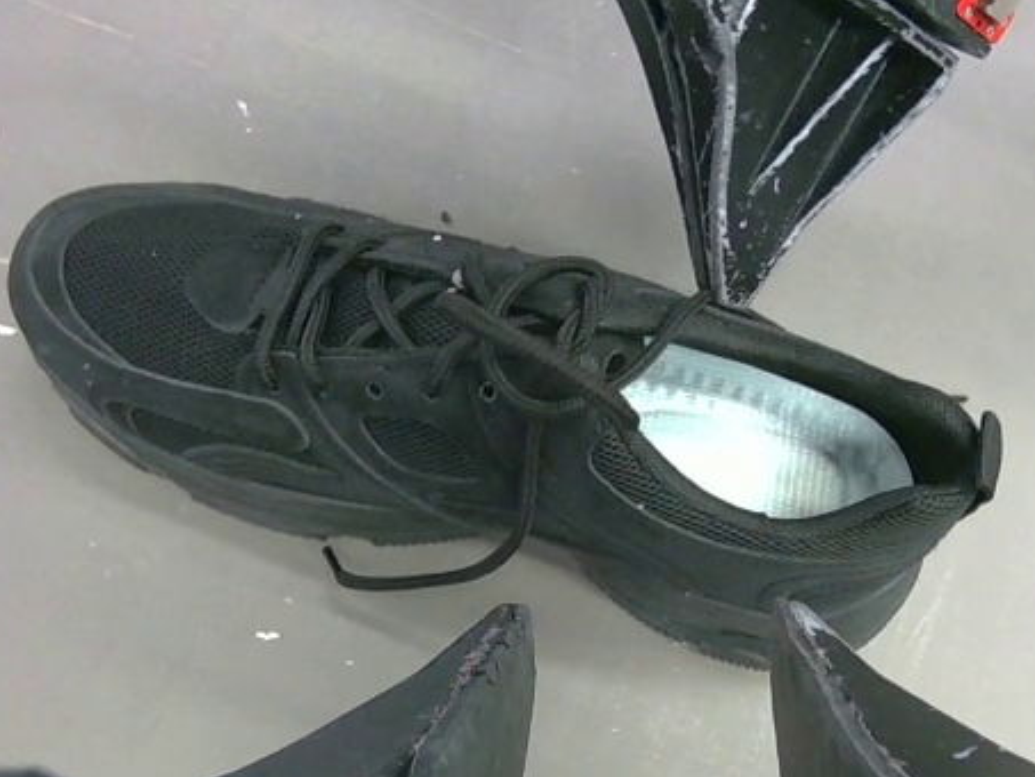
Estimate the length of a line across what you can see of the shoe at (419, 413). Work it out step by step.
Real size ≈ 25.1 cm
Opposite edges: (21, 329), (951, 525)
Size in the image = √((951 − 21)² + (525 − 329)²) = 950 px
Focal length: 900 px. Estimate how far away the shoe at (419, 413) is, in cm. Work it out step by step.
Distance from the camera = focal length × real size ÷ size in the image = 900 × 25.1 ÷ 950 = 23.8 cm
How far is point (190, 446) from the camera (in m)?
0.250
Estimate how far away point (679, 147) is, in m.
0.216
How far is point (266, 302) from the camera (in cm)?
22.9
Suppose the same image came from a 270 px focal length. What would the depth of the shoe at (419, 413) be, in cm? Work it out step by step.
Distance from the camera = focal length × real size ÷ size in the image = 270 × 25.1 ÷ 950 = 7.1 cm
